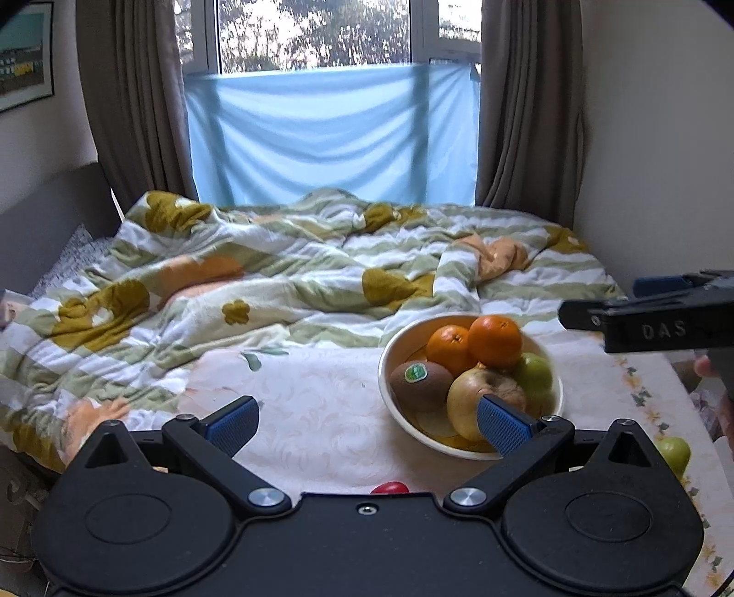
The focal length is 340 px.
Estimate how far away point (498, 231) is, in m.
1.084
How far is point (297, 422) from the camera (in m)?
0.328
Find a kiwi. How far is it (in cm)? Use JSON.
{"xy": [419, 384], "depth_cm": 30.9}
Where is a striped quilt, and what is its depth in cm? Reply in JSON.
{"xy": [335, 268], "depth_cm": 84.2}
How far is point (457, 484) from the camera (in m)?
0.270
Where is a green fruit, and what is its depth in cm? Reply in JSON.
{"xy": [533, 374], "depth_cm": 30.1}
